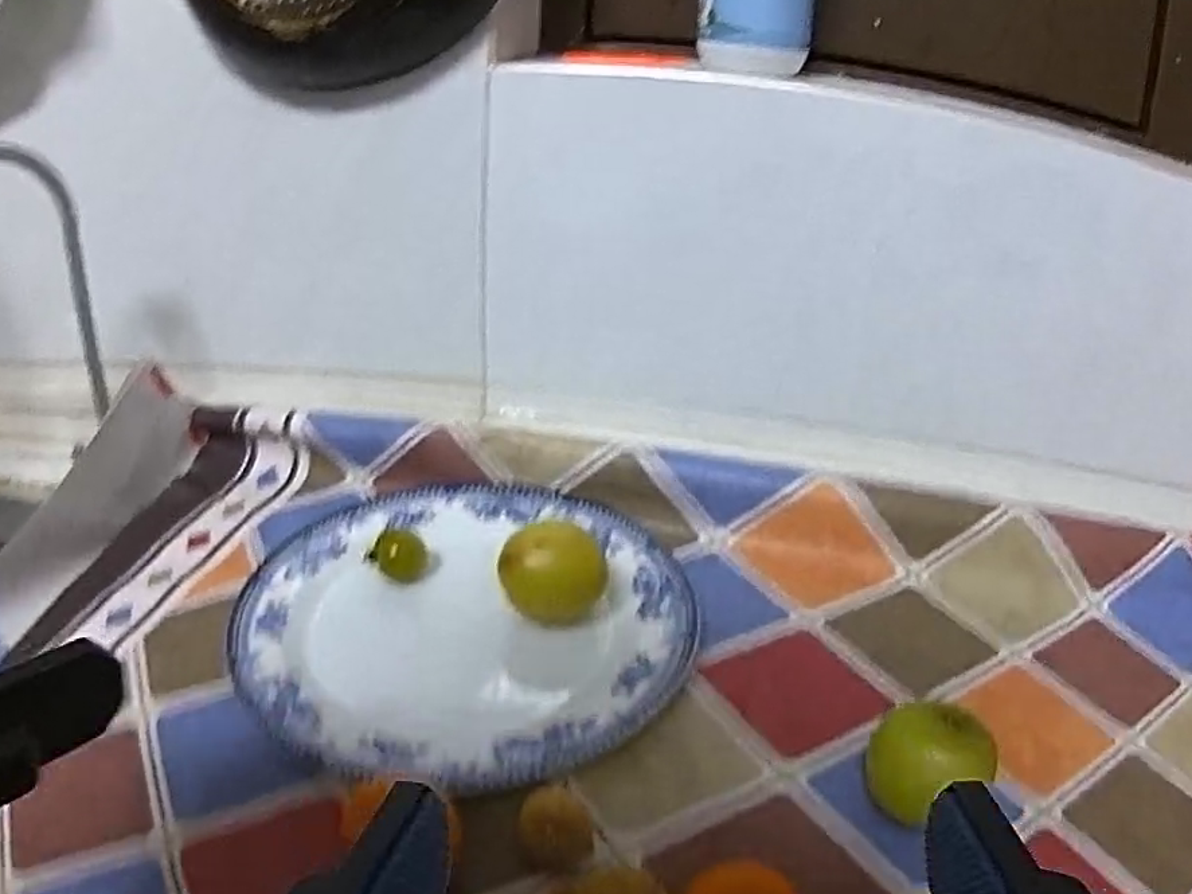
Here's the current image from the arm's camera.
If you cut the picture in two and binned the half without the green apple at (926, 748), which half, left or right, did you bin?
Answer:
left
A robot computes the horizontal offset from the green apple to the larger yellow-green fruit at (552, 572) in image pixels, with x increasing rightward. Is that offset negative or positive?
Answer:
negative
